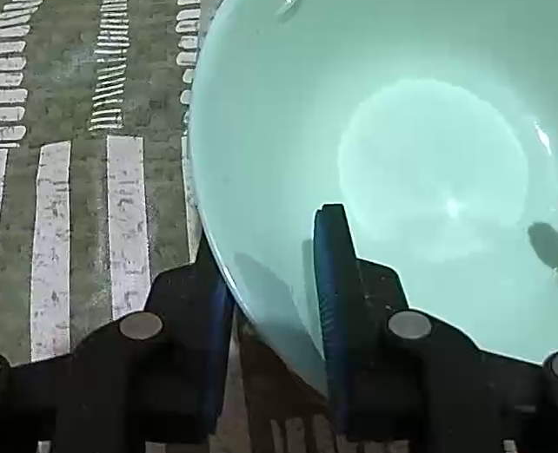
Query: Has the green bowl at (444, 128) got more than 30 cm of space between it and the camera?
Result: no
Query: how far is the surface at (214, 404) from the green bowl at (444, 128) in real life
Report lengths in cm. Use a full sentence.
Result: The 3D distance between the green bowl at (444, 128) and the surface at (214, 404) comes to 11.8 cm.
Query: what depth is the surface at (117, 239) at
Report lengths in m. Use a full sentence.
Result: Seen from the camera, the surface at (117, 239) lies at a depth of 0.153 m.
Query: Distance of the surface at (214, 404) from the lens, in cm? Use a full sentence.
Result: In camera coordinates, the surface at (214, 404) has a depth of 7.9 cm.
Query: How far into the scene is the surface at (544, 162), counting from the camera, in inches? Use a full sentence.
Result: In camera coordinates, the surface at (544, 162) has a depth of 6.4 in.
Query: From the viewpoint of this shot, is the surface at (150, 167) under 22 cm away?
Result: yes
